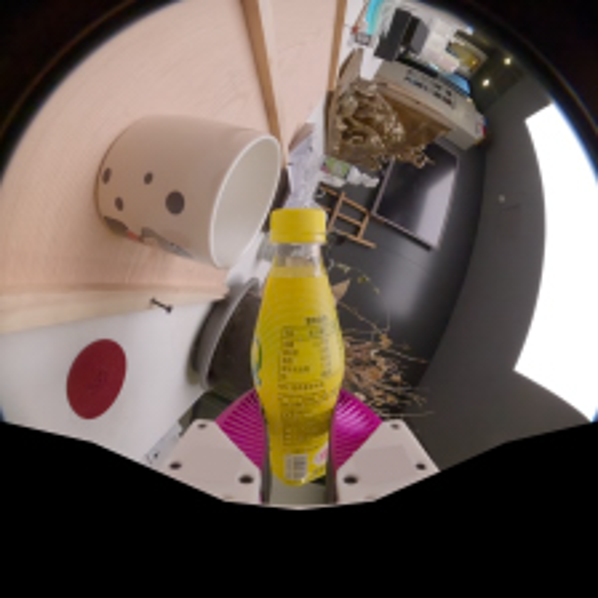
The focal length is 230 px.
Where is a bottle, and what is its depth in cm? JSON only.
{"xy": [297, 351], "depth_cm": 10.3}
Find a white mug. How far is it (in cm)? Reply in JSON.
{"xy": [201, 190], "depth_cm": 8.2}
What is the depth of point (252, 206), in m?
0.159
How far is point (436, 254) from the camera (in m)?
2.488
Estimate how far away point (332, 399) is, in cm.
11.1
